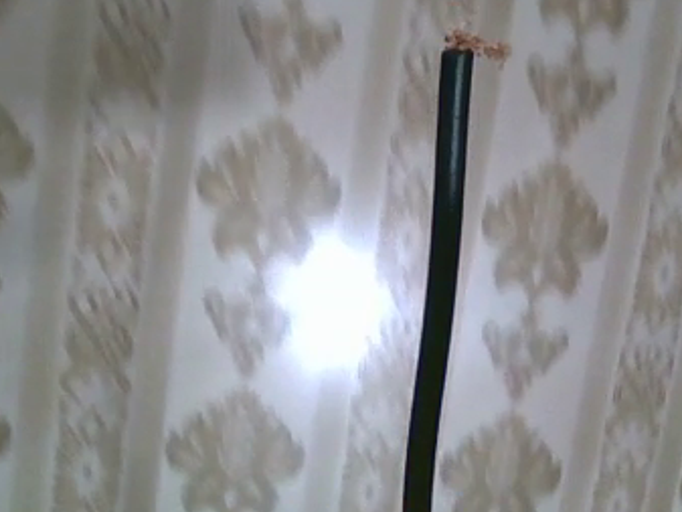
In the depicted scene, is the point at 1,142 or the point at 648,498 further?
the point at 648,498

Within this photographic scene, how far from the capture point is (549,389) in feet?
1.357

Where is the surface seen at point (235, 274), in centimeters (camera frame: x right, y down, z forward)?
(-5.0, 0.9, 38.7)

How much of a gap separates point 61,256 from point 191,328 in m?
0.068

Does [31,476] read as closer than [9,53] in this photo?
No

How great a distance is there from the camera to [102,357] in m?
0.386

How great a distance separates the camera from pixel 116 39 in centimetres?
36.5

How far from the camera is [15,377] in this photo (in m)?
0.384

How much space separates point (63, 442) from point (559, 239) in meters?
0.265

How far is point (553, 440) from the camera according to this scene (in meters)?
0.419

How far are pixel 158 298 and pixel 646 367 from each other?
0.258 metres

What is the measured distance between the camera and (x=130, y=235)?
379mm

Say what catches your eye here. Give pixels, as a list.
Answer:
- black wire (440, 286)

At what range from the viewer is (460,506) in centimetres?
41.9

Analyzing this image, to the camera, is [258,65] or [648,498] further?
[648,498]

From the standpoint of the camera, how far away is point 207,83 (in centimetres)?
37.2

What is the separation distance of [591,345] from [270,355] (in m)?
0.169

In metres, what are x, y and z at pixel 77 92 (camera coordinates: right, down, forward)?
(-0.118, -0.074, 0.367)
